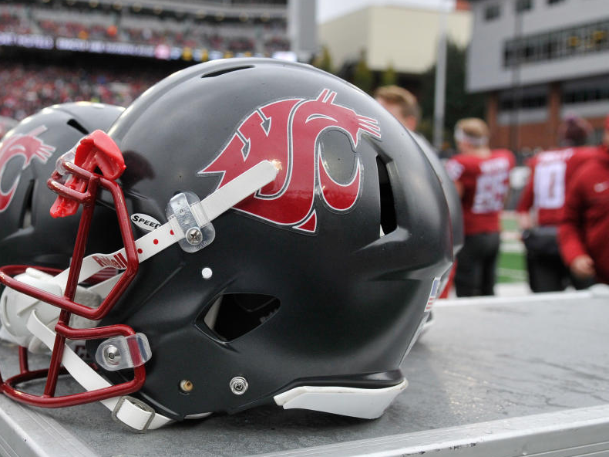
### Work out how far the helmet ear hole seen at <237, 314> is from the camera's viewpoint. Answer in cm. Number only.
75.8

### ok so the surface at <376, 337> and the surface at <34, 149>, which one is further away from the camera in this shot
surface at <34, 149>

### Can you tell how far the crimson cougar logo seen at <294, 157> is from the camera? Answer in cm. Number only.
70.8

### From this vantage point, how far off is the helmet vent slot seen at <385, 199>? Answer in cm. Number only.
75.1

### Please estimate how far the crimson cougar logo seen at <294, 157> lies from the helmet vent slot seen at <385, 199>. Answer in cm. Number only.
8.6

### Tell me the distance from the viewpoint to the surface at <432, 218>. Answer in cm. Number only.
74.7

